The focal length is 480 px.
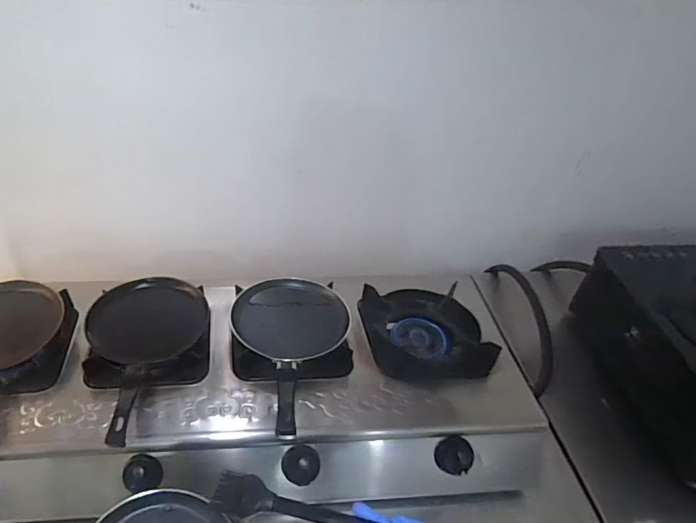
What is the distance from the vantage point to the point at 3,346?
0.617 meters

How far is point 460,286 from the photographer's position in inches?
42.83

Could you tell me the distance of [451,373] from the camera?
758 millimetres

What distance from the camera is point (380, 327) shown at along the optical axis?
2.591 ft

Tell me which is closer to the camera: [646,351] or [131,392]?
[131,392]

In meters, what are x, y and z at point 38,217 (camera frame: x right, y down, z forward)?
(-0.648, -0.091, 0.923)

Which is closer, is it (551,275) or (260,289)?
(260,289)

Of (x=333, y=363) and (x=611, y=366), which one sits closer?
(x=333, y=363)

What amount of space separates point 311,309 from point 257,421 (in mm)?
200

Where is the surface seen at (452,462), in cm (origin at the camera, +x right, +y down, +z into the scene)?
(14.1, 28.1, 66.5)

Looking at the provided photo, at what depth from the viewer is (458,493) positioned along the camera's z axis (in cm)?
72.1

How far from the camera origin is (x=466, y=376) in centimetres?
75.4

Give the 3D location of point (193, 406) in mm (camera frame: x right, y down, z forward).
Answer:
(-215, 203, 619)

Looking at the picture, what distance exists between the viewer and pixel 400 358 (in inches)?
29.75

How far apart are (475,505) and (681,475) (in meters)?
0.342

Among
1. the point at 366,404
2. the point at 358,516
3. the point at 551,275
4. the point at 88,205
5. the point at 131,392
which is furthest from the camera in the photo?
the point at 551,275

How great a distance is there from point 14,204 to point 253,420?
0.699m

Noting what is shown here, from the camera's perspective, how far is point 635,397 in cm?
88.0

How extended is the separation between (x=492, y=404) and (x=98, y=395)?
0.585m

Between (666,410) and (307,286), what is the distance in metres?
0.598

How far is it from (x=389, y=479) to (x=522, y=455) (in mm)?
205

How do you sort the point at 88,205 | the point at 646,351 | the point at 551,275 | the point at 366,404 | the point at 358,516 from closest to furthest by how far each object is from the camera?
the point at 358,516 < the point at 366,404 < the point at 646,351 < the point at 88,205 < the point at 551,275

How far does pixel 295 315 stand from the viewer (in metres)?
0.740
